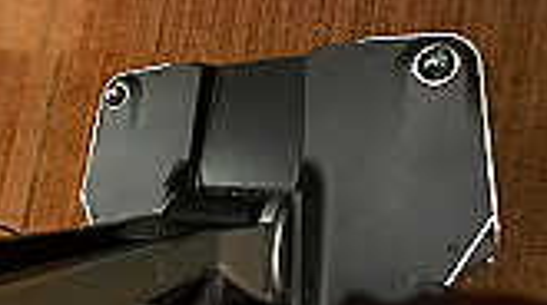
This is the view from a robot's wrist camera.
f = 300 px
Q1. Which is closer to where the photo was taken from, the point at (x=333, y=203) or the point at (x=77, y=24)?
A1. point at (x=333, y=203)

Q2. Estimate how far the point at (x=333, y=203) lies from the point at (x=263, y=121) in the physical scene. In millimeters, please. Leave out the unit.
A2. 184

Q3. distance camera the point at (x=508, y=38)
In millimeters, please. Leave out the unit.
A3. 618

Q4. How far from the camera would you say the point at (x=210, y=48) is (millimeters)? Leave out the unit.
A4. 828

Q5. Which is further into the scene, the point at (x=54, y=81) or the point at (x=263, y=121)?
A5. point at (x=54, y=81)

